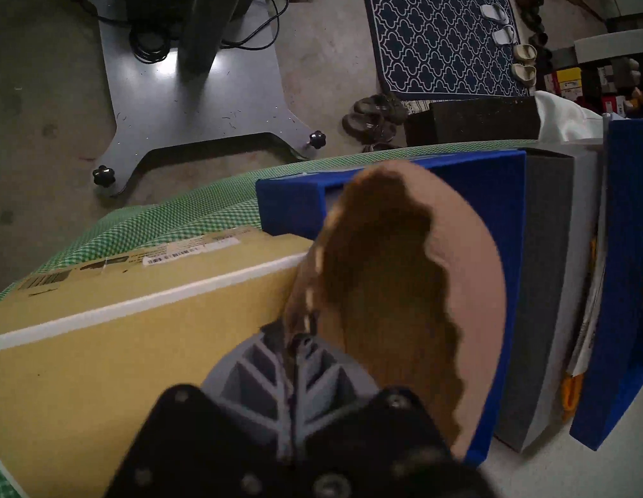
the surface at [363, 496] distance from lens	5 centimeters
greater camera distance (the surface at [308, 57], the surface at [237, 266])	the surface at [308, 57]
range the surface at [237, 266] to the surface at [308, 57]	126 centimeters
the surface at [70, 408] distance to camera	8 centimeters
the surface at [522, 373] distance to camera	26 centimeters
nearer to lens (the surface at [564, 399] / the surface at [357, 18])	the surface at [564, 399]
